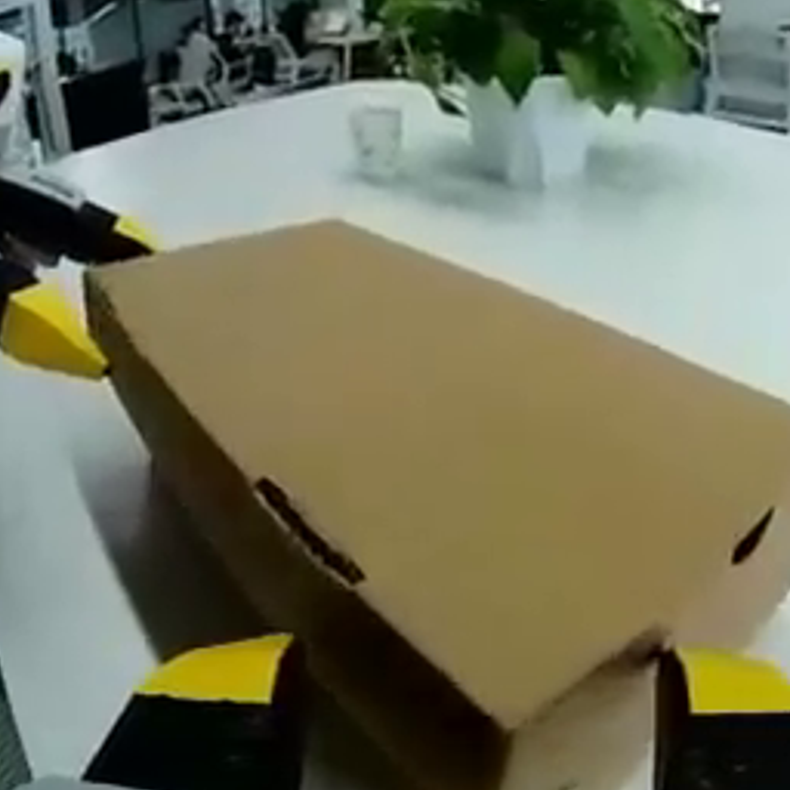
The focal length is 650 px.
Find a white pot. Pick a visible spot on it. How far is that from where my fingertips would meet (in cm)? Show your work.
Where the fingertips would meet: pixel (524, 606), depth ≈ 12.8 cm
White pot: pixel (535, 143), depth ≈ 71.0 cm
Ahead = object depth - fingertip depth = 71.0 - 12.8 = 58.2 cm
Right of the fingertips ≈ 6.2 cm
Down from the fingertips ≈ -27.8 cm
Distance = √(ahead² + right² + down²) = √(58.2² + 6.2² + (-27.8)²) = 64.8 cm
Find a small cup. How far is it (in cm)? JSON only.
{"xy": [374, 121], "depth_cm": 77.6}
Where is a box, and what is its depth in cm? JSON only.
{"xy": [479, 492], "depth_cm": 13.1}
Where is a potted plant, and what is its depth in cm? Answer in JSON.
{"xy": [560, 29], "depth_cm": 61.2}
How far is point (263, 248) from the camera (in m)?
0.246
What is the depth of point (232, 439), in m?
0.144
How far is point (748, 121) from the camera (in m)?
2.961
